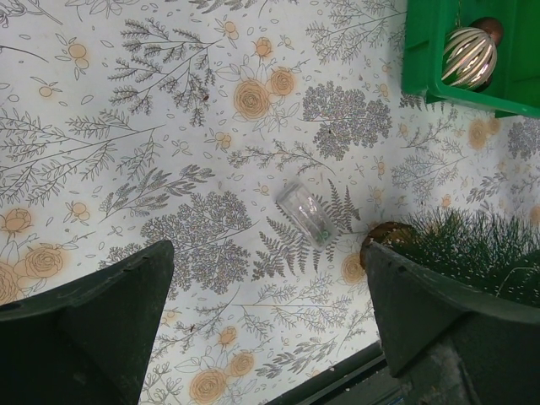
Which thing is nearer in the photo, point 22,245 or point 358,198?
point 22,245

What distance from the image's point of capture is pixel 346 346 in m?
0.420

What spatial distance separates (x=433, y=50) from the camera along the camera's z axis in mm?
359

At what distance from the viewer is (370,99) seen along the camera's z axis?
1.317 feet

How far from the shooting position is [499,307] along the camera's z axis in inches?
2.92

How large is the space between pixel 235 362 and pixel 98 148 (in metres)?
0.257

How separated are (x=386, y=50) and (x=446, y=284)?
391 millimetres

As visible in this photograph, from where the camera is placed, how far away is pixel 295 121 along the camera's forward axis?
36.1cm

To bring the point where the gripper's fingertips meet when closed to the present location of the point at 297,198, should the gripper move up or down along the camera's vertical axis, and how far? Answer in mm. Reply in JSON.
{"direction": "up", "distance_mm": 27}

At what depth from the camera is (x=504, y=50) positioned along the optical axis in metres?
0.497

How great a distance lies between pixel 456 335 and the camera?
75 millimetres

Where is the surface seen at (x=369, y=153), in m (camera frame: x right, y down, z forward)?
(0.121, -0.065, 0.408)

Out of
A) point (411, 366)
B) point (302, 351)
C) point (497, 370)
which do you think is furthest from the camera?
point (302, 351)

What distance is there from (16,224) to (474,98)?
484mm

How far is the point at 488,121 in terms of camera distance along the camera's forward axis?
0.500 metres

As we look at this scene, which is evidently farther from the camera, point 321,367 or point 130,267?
point 321,367

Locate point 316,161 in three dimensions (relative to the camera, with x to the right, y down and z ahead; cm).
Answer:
(5.2, -5.0, 37.6)

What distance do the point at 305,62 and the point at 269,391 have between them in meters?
0.375

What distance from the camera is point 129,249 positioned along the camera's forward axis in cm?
30.0

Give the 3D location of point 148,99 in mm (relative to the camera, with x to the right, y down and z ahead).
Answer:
(-110, -96, 296)

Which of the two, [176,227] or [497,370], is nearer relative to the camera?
[497,370]

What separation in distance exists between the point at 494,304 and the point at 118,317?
3.94 inches

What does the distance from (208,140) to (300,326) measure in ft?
0.775

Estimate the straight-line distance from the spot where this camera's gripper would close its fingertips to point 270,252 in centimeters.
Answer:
21.5

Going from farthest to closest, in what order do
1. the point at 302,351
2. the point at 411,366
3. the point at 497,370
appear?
the point at 302,351 → the point at 411,366 → the point at 497,370

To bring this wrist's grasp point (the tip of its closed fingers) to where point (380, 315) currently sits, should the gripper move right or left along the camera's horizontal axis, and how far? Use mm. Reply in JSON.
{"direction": "right", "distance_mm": 44}

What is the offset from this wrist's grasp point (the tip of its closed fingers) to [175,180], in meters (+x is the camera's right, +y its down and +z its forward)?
(-0.089, -0.043, 0.162)
